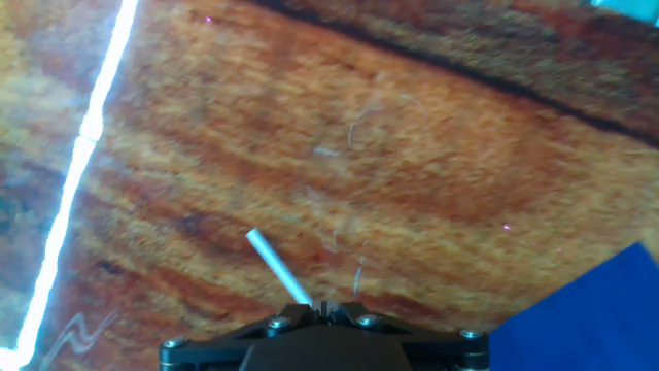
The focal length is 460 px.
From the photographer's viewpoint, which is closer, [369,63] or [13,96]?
[369,63]

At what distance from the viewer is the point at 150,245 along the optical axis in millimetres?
331

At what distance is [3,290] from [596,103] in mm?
433

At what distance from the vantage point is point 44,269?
0.345 m

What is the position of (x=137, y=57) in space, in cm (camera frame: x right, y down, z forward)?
(-12.8, -8.1, 30.6)

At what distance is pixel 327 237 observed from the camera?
31.5 cm

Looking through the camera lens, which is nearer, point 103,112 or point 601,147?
point 601,147

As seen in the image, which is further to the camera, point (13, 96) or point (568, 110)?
point (13, 96)

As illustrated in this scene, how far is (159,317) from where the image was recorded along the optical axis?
1.122 ft

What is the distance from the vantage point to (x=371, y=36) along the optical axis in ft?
0.941

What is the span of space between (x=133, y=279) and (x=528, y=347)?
27.9 centimetres

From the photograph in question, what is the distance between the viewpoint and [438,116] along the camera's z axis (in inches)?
11.47

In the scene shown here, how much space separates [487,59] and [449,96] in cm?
3.1

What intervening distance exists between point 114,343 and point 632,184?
1.222ft

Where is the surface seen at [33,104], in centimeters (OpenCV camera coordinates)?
(-20.5, -5.2, 32.0)

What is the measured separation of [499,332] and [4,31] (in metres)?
0.389

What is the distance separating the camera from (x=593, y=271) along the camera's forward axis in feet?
0.978

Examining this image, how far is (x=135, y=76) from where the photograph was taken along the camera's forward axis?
0.309 metres

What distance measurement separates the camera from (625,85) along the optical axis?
0.275 meters

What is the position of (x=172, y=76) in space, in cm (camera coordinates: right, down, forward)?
(-10.5, -6.8, 30.6)

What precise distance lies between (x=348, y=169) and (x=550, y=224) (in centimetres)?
13.2
